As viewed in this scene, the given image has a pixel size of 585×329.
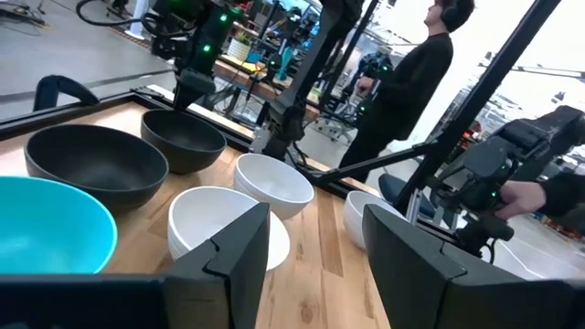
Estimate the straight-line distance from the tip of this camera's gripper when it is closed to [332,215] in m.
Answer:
0.583

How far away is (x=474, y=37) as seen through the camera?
3.737m

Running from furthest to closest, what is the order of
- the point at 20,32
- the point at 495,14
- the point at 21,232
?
the point at 495,14 > the point at 20,32 > the point at 21,232

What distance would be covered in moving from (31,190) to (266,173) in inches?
14.40

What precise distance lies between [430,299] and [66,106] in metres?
0.656

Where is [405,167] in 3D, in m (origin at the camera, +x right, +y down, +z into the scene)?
(1.199, 0.007, 3.196)

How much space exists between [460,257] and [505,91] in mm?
5281

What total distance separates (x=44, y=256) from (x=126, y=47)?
15.790 ft

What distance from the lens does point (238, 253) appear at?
0.069 m

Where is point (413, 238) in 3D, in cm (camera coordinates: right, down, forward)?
(3.1, 1.8, 7.6)

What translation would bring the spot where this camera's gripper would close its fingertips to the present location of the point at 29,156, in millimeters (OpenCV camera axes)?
(-284, -30, 194)

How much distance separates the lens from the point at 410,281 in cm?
7.1

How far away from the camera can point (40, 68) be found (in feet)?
8.434

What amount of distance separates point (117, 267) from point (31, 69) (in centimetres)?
309.5

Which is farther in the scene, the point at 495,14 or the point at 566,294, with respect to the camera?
the point at 495,14

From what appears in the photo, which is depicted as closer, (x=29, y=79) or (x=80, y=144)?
(x=80, y=144)

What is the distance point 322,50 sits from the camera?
608mm

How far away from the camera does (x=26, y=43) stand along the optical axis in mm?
2868

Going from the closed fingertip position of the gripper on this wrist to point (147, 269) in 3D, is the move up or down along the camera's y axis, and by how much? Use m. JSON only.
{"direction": "down", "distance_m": 0.099}

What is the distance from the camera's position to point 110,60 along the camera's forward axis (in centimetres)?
349.6

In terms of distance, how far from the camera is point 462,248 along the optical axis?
33.11 inches

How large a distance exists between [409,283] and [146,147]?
44.0 cm

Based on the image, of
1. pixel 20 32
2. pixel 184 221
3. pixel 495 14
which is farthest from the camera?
pixel 495 14

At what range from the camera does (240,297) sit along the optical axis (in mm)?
72

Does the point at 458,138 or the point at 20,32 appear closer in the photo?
the point at 458,138

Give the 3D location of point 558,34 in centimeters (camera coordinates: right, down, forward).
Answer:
(342.3, -171.8, 379.6)

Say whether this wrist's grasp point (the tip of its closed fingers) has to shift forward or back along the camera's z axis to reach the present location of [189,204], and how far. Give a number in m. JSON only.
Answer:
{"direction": "forward", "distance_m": 0.278}
